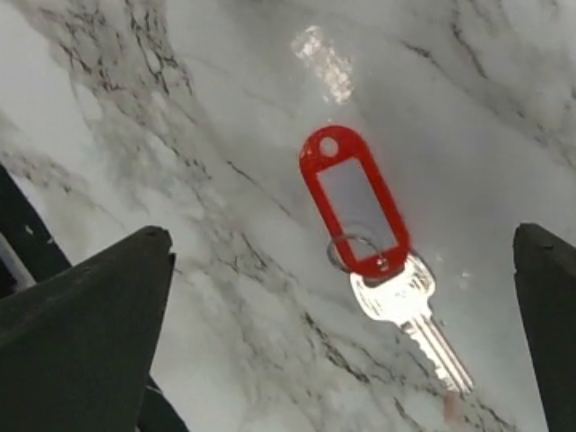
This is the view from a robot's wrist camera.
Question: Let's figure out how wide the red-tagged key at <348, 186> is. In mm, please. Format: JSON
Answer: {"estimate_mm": 23}

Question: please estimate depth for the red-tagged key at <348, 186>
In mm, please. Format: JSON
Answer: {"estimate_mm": 191}

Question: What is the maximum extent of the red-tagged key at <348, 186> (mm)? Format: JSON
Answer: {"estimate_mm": 49}

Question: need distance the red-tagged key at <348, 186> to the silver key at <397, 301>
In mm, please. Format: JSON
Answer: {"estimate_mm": 40}

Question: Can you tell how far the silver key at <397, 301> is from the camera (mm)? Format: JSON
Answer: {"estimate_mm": 196}

